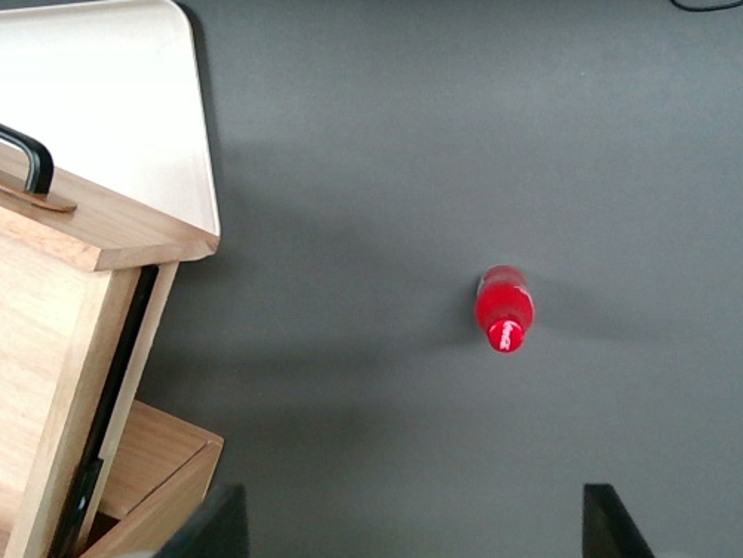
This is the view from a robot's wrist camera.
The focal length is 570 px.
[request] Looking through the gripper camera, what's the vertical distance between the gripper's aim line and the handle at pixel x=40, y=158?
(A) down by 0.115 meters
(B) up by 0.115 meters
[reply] (B)
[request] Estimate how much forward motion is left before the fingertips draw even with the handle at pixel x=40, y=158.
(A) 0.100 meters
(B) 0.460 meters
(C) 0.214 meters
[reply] (C)
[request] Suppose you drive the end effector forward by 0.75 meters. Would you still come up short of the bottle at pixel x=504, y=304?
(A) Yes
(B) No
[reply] (B)
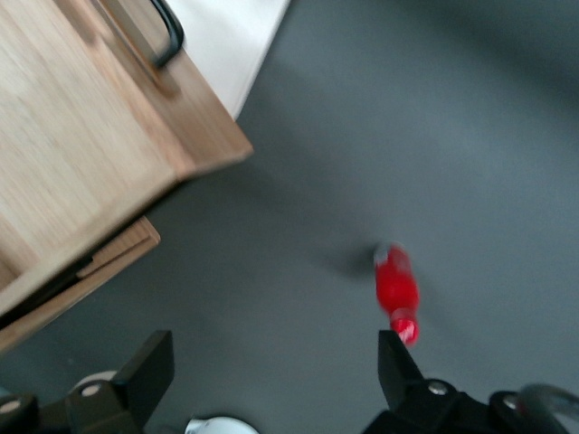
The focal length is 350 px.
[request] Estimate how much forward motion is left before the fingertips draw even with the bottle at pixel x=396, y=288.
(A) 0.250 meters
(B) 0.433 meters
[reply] (A)
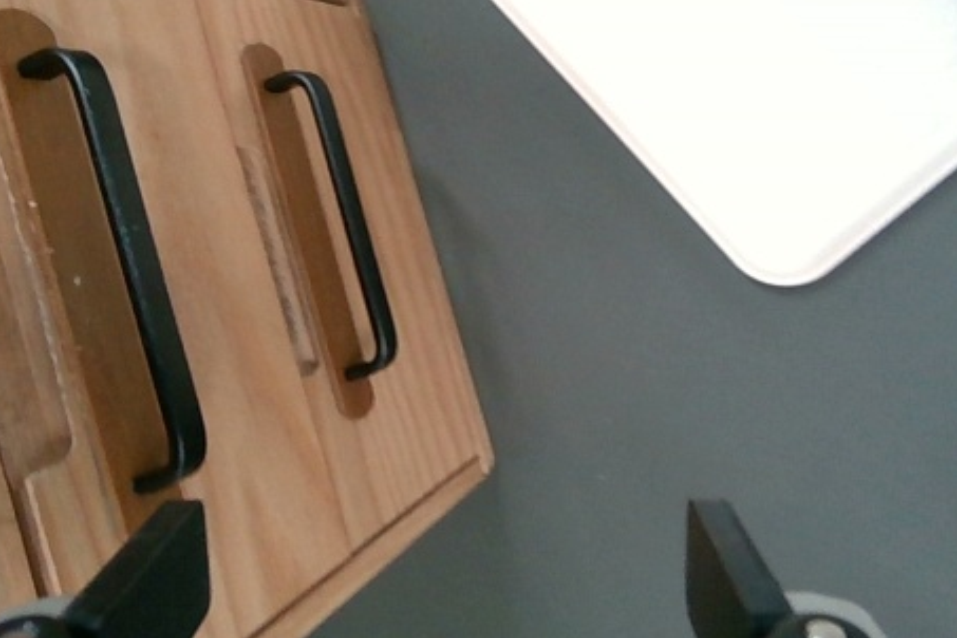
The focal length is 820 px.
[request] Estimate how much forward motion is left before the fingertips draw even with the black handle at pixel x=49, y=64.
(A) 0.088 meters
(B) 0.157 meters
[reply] (B)
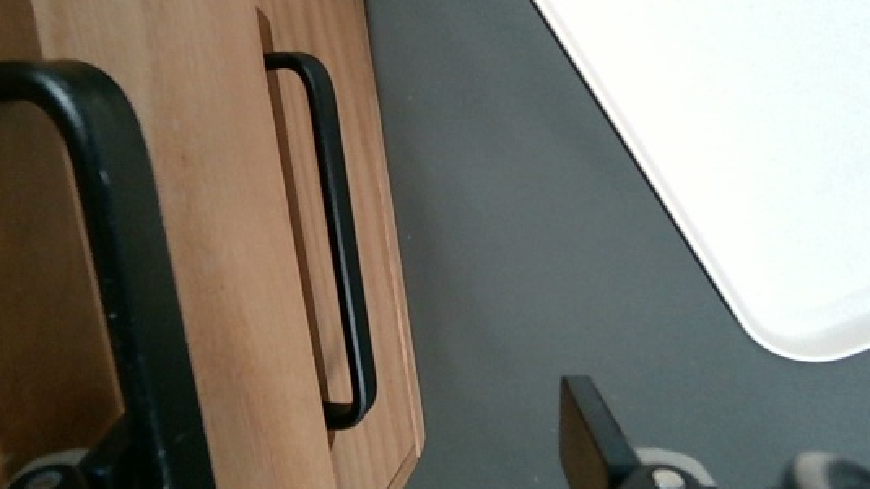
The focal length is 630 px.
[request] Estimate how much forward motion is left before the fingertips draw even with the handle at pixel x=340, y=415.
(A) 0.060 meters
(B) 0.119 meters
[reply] (B)
